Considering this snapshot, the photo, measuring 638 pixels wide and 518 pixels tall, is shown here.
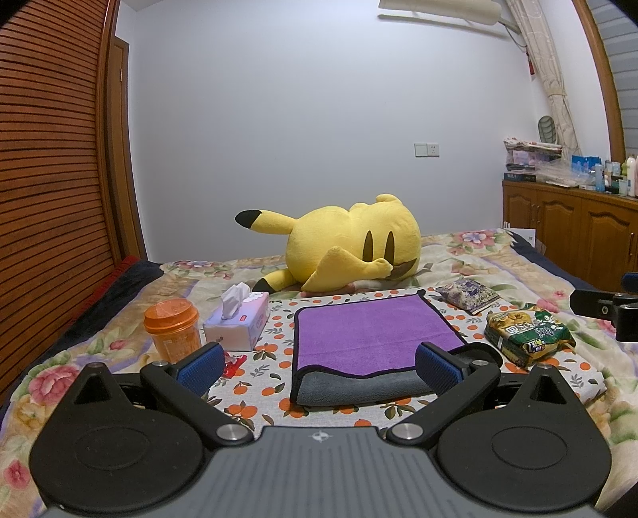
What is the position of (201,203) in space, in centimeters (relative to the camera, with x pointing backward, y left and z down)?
(-181.0, 80.6, -48.0)

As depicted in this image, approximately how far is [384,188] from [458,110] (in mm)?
798

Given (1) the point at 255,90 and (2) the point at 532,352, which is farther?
(1) the point at 255,90

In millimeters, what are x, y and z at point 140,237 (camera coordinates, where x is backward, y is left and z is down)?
(-1784, 1276, -268)

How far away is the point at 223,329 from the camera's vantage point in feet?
1.657

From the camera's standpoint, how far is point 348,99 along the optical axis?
1.627 metres

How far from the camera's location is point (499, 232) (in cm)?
110.0

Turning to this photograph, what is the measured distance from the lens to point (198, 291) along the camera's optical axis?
0.859 metres

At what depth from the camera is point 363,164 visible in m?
1.764

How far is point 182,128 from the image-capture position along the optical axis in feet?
5.374

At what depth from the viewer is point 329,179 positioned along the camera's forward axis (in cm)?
179.1

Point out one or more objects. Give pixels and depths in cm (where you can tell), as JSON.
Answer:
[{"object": "yellow plush toy", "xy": [350, 243]}, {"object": "towel", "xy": [367, 330], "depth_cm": 54.9}, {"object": "tissue box", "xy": [239, 322], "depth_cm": 50.6}, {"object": "bed", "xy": [471, 255], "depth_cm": 98.4}, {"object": "orange container", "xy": [170, 330], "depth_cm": 35.1}]

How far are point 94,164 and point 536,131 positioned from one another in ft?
8.774

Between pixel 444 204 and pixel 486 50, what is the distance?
1307 millimetres

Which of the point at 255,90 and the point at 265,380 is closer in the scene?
the point at 265,380

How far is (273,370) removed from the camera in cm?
45.6

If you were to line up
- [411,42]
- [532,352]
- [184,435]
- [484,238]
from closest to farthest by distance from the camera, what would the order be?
[184,435] → [532,352] → [484,238] → [411,42]

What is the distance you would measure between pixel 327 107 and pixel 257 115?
0.439 m
